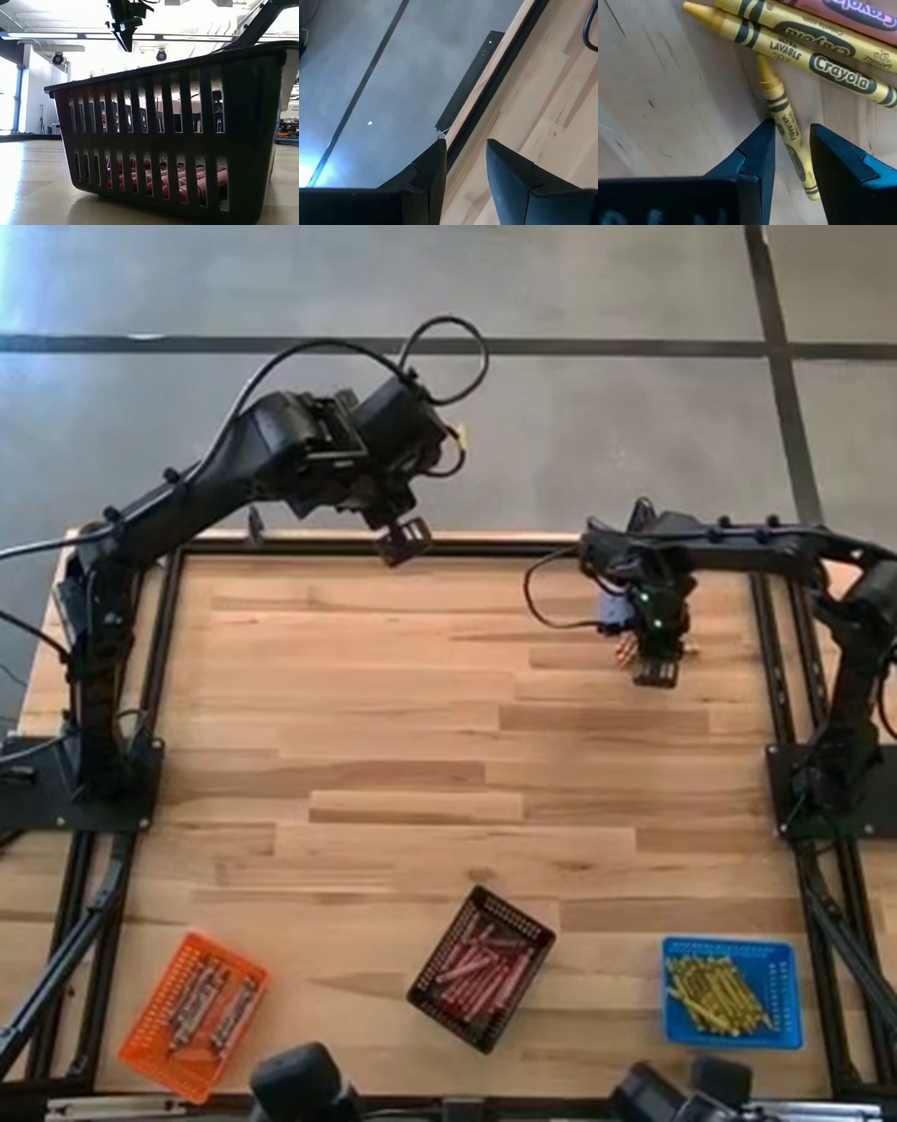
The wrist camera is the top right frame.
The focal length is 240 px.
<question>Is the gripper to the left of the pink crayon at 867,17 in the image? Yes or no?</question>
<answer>Yes.</answer>
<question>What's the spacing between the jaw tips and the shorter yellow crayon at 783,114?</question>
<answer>Approximately 0.014 metres.</answer>
